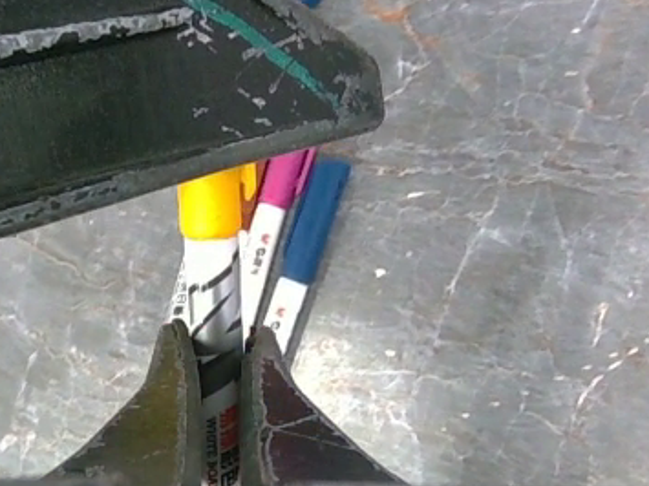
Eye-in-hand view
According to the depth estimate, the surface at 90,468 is 0.075 m from the camera.
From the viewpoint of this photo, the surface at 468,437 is 0.220 m away.
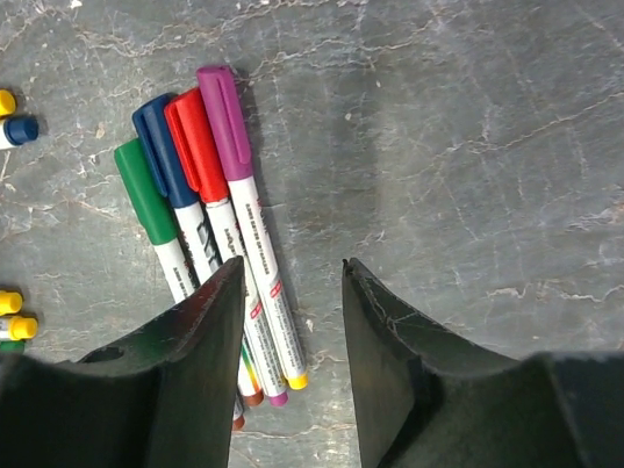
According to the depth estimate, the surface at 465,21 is 0.157 m from the camera.
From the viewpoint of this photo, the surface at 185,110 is 0.159 m away.
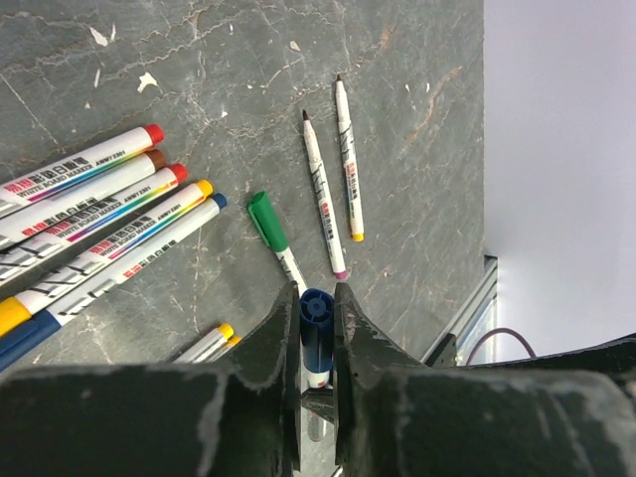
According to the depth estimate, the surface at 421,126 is 0.416 m from the camera.
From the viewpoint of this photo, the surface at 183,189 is 0.202 m away.
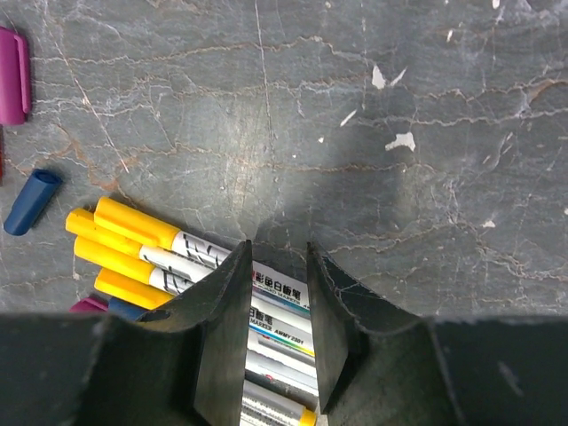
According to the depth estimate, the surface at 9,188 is 0.180 m from the camera.
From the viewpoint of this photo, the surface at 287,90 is 0.135 m away.
